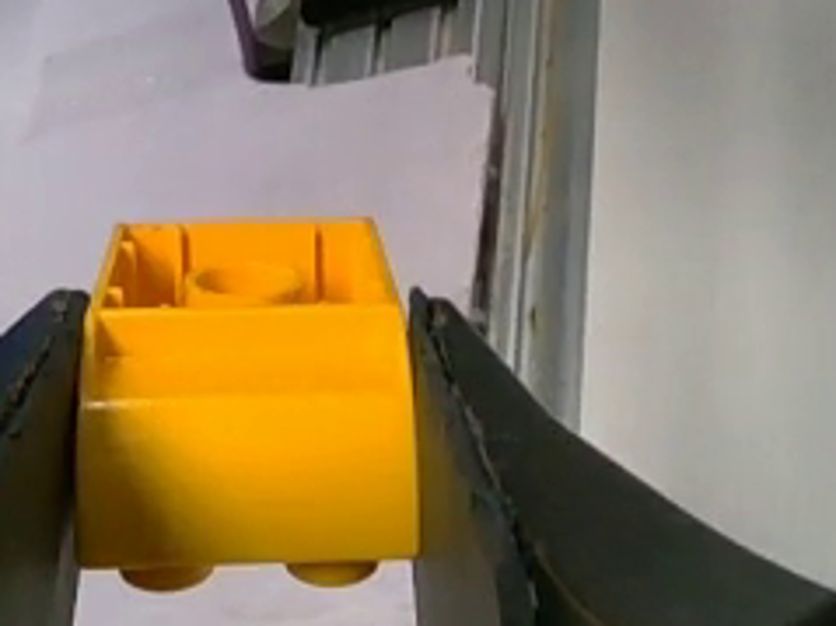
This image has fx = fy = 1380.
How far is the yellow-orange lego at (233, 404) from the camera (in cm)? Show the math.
Actual size ≈ 3.0 cm
Opposite edges: (83, 409), (412, 400)
Size in pixels = √((412 - 83)² + (409 - 400)²) = 329 px
Depth = focal length × actual size / size in pixels = 1380 × 3.0 / 329 = 12.6 cm
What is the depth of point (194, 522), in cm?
12.3
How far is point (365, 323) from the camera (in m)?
0.136
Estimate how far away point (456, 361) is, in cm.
12.2
